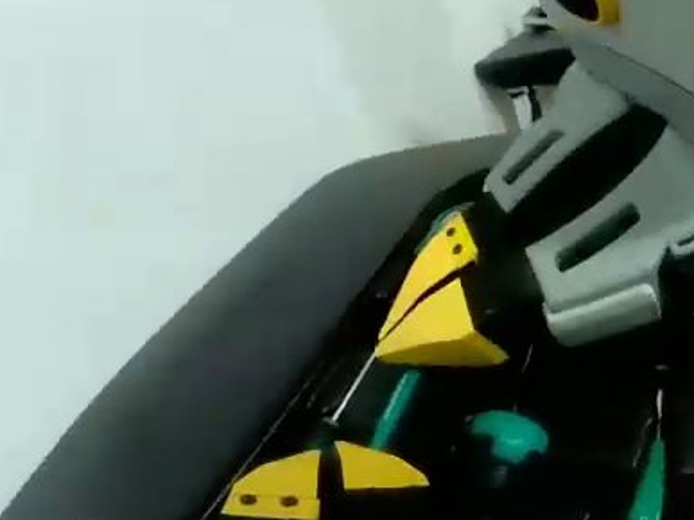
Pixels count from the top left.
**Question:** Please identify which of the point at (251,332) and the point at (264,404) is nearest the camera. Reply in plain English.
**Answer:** The point at (264,404), I think.

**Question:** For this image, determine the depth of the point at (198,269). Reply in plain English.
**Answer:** Depth: 39.5 cm.

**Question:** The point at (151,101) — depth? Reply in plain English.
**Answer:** Around 34.6 cm.

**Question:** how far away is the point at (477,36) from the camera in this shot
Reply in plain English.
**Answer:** 93.8 cm from the camera.

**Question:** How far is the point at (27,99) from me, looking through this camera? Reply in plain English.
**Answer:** The camera is 24.3 cm from the point at (27,99).

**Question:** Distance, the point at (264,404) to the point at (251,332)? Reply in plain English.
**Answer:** Around 7.8 cm.

